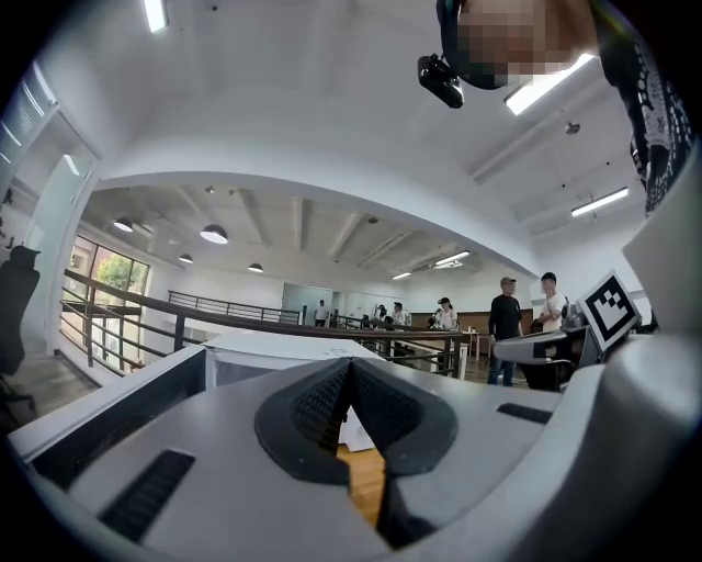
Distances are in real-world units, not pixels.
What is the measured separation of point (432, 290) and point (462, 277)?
1128 millimetres

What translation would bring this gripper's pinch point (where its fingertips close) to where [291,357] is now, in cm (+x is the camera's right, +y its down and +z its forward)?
(-13.5, 11.6, 22.1)

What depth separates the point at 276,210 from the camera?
377.3cm

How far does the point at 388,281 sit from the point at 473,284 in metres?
2.784

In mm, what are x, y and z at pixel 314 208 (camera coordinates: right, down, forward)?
(-843, -1719, 3723)

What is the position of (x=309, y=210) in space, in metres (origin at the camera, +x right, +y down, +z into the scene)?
(-0.966, -1.699, 3.795)

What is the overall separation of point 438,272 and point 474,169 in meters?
3.794

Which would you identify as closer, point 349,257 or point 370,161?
point 370,161

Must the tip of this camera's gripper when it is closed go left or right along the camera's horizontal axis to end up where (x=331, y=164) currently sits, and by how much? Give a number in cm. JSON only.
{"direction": "left", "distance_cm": 17.5}

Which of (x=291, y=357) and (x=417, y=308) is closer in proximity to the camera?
(x=291, y=357)

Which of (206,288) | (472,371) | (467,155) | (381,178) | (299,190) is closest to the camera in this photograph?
(299,190)

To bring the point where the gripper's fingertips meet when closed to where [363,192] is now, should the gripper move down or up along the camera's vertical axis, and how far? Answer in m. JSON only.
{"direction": "up", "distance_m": 0.859}

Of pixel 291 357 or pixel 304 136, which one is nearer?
pixel 291 357

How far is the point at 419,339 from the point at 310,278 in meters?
4.162

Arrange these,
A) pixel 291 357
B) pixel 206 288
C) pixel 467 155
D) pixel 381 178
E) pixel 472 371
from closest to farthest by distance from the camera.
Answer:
pixel 291 357 → pixel 381 178 → pixel 467 155 → pixel 472 371 → pixel 206 288

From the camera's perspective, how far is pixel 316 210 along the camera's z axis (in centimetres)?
380.0

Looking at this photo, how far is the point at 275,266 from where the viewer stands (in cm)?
488.1

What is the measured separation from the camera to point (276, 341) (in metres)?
0.447

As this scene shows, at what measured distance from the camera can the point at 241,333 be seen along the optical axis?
1.527ft

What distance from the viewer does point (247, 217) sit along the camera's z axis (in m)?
3.898

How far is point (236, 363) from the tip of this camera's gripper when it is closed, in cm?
31.6

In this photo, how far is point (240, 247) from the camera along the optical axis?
4.655 meters

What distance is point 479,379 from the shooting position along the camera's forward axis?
250.0 cm

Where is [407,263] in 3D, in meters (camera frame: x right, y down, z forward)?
(1.968, -0.539, 5.426)

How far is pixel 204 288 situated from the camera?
162.92 inches

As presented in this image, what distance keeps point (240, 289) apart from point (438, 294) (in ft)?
21.080

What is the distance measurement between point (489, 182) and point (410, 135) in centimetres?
176.5
